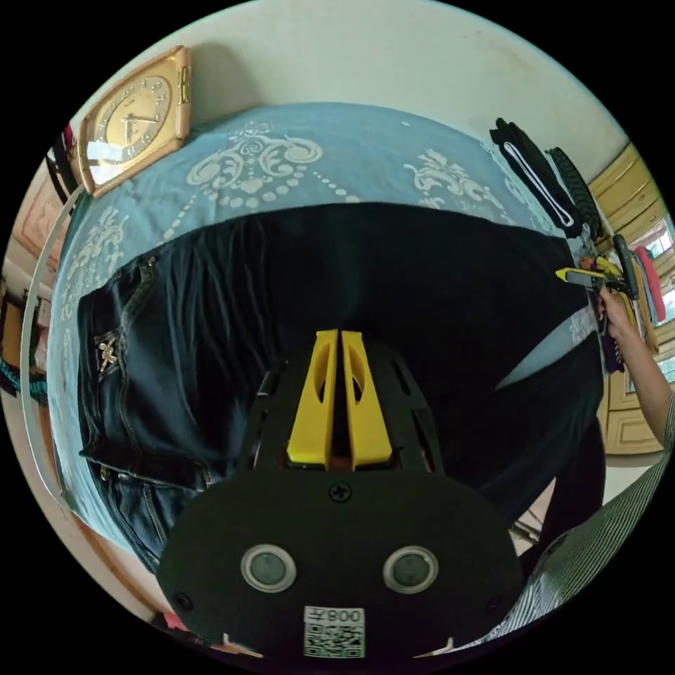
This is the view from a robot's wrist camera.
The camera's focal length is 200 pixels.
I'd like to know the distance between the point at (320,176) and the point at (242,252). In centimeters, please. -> Around 20.7 cm, point to point.
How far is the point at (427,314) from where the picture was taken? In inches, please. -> Roughly 9.4 in from the viewpoint.
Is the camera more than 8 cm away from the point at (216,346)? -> yes
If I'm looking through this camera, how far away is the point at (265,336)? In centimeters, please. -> The point at (265,336) sits about 21.2 cm away.
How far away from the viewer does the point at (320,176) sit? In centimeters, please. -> Approximately 27.8 cm.
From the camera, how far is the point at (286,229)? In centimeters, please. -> Maybe 23.8 cm.
